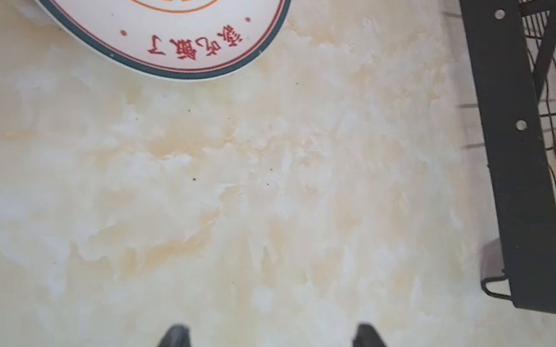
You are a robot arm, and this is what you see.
| point [51, 309] camera distance | 20 cm |
| point [99, 285] depth estimate | 21 cm |
| point [171, 226] depth | 23 cm |
| farther one between point [461, 230] and point [413, 320] | point [461, 230] |
| point [367, 256] camera depth | 33 cm |
| point [222, 266] depth | 25 cm |
